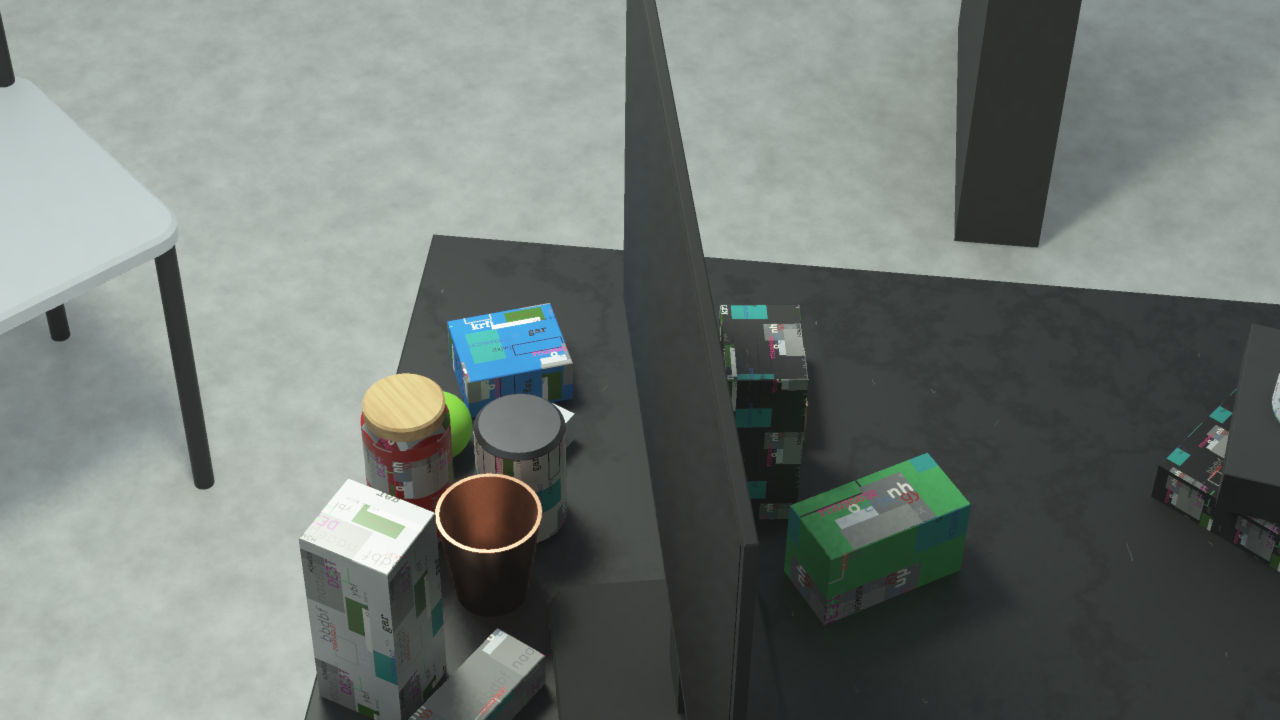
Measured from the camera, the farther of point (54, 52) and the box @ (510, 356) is point (54, 52).
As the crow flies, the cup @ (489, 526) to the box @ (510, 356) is 19 cm.
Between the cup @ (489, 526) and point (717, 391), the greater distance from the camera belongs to the cup @ (489, 526).
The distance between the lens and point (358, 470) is 318 cm.
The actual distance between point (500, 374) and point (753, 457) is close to 25 cm.
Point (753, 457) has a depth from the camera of 188 cm.
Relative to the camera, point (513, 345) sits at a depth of 202 cm.
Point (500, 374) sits 199 cm from the camera.
